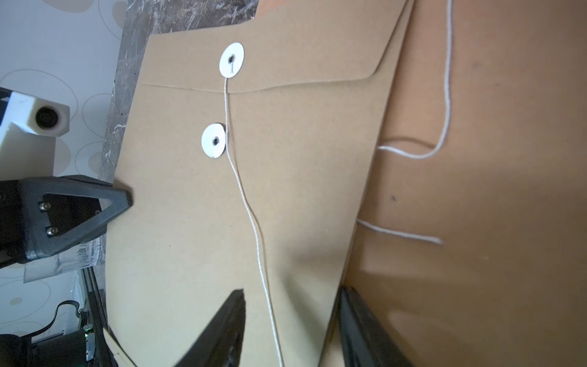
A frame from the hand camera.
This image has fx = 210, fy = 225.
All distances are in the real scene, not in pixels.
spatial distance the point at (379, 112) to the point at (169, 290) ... 20.4 cm
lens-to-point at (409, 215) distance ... 8.3 cm
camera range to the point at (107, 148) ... 43.3 cm
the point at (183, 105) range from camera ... 19.1 cm
